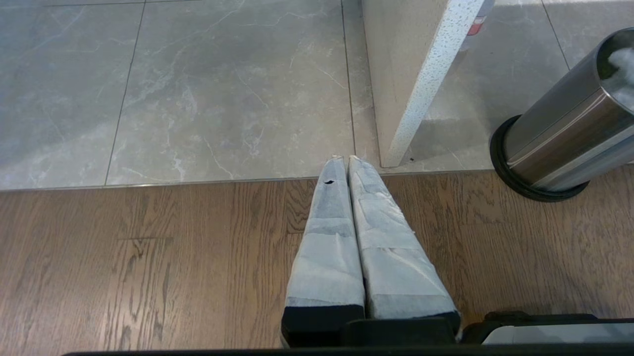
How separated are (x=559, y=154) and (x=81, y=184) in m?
1.090

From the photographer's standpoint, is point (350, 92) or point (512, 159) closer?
point (512, 159)

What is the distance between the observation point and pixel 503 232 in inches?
29.36

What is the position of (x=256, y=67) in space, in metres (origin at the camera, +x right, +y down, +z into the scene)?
(-0.178, -0.343, 0.942)

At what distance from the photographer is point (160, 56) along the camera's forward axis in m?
0.960

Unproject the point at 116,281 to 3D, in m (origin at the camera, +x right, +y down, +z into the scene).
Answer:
(-0.455, 0.221, 0.724)

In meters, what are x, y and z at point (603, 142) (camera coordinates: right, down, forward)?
(0.494, -0.072, 0.545)

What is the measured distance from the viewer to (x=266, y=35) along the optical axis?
99.1 centimetres

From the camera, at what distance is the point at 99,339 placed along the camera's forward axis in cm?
68.4

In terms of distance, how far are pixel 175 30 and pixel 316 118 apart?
1.824 ft

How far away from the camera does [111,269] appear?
73.4 centimetres

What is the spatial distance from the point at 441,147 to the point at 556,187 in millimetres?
268

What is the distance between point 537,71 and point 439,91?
0.293 metres

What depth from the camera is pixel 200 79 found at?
927mm

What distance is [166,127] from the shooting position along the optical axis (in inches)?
34.01

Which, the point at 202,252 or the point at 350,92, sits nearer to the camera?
the point at 202,252

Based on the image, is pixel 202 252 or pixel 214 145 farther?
pixel 214 145

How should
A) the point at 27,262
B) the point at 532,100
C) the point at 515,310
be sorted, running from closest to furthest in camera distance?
the point at 515,310
the point at 27,262
the point at 532,100

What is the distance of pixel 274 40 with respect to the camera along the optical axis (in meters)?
0.984

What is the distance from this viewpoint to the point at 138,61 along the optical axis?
0.955 m

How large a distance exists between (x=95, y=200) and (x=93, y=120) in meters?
0.240

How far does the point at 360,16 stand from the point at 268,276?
2.735 ft

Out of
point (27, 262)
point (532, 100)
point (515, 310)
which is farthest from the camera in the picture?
point (532, 100)
